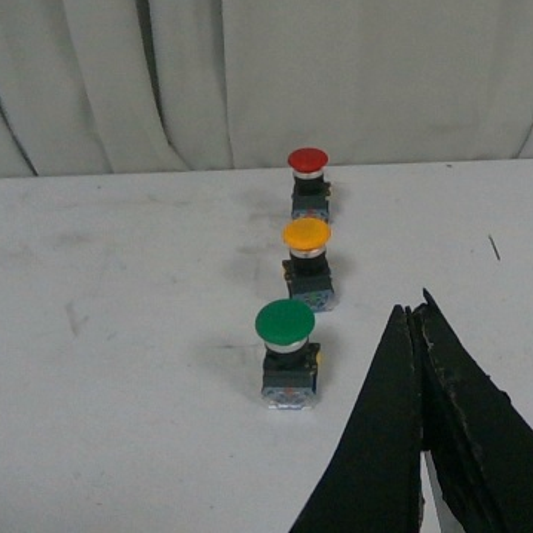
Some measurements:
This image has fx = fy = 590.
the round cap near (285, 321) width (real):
4 cm.
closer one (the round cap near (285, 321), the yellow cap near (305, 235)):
The round cap.
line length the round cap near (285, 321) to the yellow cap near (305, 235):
9 cm.
